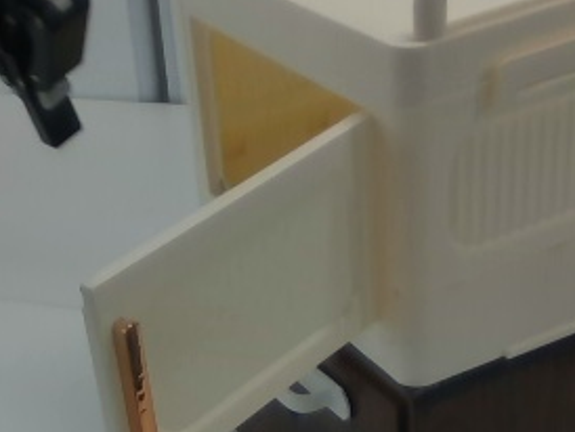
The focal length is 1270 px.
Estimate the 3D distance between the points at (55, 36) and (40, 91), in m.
0.058
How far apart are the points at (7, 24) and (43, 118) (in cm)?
6.0
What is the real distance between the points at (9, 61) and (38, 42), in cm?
5.2
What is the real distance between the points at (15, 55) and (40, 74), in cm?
1.7
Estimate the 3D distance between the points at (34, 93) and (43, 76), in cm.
3.0
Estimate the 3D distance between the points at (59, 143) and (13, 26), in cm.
7.6
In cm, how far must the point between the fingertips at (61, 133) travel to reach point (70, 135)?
0.8
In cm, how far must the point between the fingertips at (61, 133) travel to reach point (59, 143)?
1.1
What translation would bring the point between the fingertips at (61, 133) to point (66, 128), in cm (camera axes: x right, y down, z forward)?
0.3, 0.1, -1.7
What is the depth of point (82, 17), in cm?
61.5
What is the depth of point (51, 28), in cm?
59.9
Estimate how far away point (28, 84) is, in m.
0.657
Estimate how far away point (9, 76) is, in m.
0.667
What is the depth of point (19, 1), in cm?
61.4
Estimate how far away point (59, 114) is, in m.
0.672
